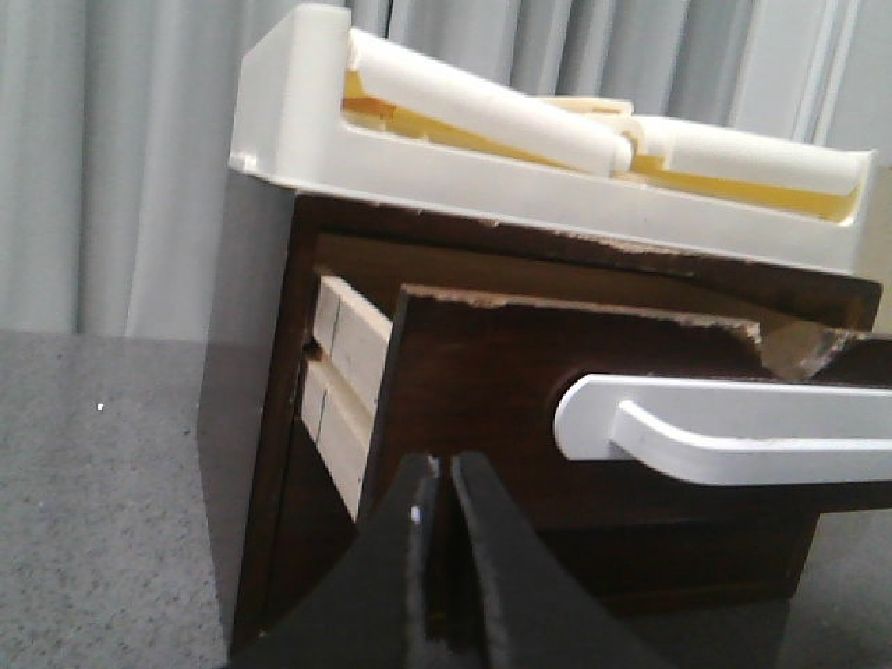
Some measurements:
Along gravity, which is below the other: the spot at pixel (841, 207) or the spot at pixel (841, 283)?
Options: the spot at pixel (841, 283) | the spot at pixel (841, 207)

the spot at pixel (841, 283)

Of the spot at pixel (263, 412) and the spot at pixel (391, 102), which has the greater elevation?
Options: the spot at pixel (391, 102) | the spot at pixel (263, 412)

the spot at pixel (391, 102)

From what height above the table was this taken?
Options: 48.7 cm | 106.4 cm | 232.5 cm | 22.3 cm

22.3 cm

